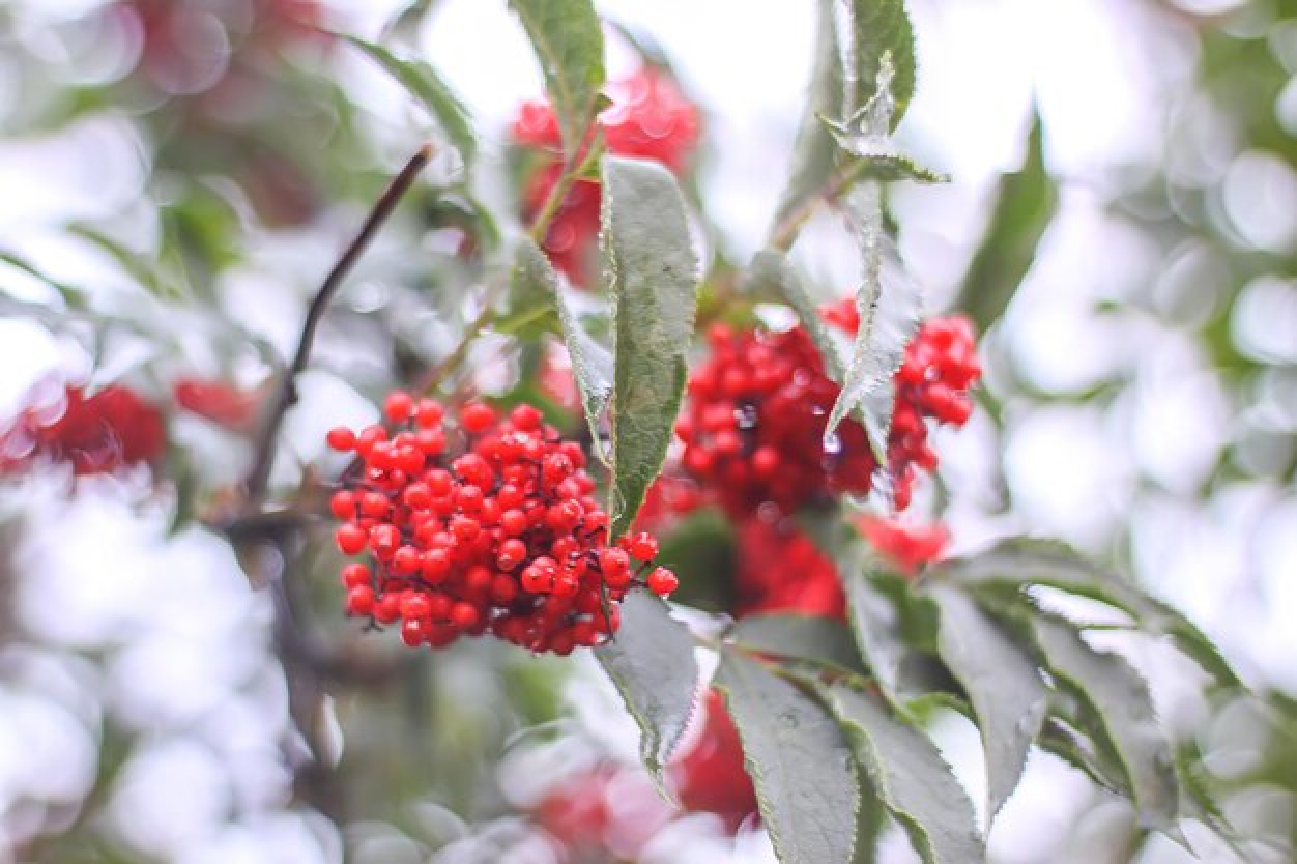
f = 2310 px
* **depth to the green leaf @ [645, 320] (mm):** 356
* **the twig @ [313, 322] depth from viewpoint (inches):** 17.2
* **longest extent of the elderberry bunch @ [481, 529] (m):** 0.063
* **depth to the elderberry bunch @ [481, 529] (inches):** 15.2
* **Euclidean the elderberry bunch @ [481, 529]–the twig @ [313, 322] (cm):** 7.1
